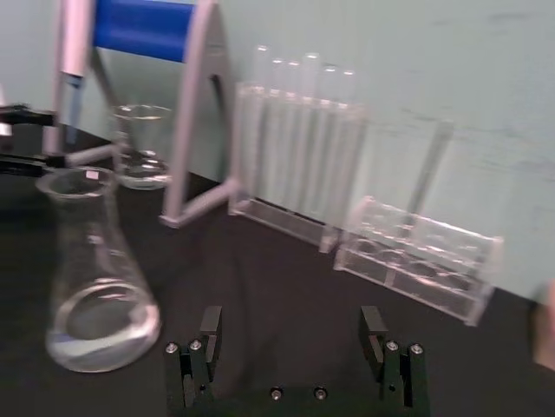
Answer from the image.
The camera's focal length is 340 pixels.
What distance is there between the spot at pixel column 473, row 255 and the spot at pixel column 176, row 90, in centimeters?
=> 51.6 centimeters
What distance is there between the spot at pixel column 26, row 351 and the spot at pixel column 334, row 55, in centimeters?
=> 43.6 centimeters
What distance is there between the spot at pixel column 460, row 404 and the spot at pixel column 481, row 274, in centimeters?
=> 17.2 centimeters
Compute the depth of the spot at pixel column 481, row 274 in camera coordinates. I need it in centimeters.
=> 39.7 centimeters
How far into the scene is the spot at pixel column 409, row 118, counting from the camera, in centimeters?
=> 39.9 centimeters
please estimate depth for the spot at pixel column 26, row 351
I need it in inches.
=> 10.8 inches
